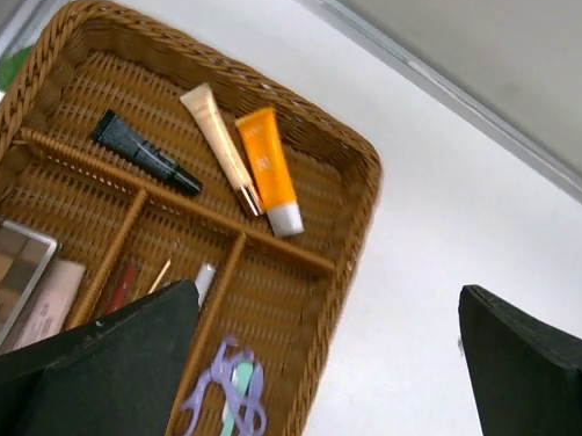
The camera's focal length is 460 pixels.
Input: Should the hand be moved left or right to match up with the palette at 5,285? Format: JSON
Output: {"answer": "left"}
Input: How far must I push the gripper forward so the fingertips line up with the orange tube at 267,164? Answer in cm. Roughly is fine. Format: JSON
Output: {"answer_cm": 23}
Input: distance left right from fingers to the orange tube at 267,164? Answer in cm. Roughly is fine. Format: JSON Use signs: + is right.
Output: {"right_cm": -6}
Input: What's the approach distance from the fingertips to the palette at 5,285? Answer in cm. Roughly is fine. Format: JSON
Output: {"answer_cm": 9}
